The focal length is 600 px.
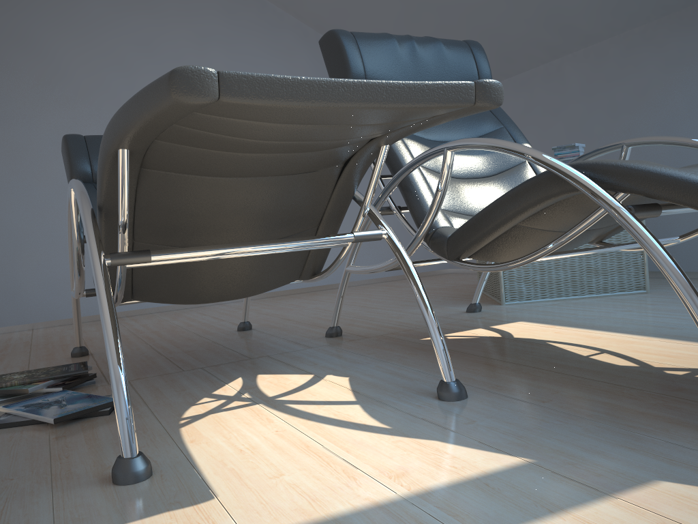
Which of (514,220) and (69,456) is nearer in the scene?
(69,456)

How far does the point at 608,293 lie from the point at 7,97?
12.5 feet

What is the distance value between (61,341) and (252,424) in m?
2.24

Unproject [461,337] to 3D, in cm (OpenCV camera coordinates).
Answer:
(43, 29, 231)

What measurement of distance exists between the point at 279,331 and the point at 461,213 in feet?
3.90

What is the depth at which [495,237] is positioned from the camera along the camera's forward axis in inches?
69.5

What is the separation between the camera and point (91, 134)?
4142mm

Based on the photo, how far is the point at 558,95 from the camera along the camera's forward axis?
419 cm

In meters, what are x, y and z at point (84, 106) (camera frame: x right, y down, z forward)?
(-1.80, -1.06, 4.12)

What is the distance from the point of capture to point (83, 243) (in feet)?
6.39

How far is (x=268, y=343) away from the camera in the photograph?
2568mm

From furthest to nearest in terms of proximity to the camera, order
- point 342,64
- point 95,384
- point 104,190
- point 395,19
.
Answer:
point 395,19, point 342,64, point 95,384, point 104,190

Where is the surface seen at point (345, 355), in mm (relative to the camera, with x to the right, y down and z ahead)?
(-11, 334, 2154)

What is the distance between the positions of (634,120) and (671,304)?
60.2 inches

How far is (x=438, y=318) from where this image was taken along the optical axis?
2844mm

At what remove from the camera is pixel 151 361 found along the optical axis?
2.40 m

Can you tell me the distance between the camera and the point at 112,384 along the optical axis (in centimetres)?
119

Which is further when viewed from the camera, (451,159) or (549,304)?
(549,304)

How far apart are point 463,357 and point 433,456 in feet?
2.77

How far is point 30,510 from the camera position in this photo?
105cm

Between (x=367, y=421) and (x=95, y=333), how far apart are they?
253 centimetres

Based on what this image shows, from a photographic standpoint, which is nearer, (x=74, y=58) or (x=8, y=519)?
(x=8, y=519)

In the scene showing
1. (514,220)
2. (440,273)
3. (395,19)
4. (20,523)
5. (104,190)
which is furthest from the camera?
(440,273)
